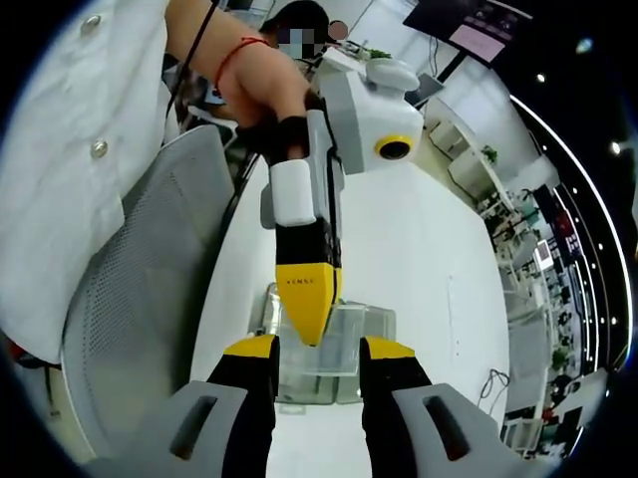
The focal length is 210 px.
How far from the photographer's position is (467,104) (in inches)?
124.87

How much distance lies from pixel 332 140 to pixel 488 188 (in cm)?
447.7

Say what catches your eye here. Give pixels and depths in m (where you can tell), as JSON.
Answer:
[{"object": "grey mesh chair", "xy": [131, 300]}, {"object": "box", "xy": [349, 334], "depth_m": 0.299}]

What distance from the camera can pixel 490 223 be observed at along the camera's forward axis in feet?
9.59

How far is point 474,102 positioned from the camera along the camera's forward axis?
3047 mm

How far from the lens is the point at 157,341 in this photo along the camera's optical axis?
18.1 centimetres

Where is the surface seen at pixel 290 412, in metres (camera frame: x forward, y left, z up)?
(0.202, 0.037, -0.215)

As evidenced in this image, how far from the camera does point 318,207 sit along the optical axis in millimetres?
100

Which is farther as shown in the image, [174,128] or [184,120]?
[184,120]

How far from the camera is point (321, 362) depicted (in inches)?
11.20

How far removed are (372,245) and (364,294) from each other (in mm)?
116

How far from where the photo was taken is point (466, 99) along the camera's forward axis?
10.130 feet

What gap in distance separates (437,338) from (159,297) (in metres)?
0.55

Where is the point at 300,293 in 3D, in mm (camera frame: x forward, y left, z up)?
(107, 10, -26)

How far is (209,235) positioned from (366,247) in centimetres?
30.4

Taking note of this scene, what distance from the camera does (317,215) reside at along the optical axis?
10.1 cm

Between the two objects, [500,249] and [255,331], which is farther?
[500,249]

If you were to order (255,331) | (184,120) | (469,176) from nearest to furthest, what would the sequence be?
(255,331), (184,120), (469,176)
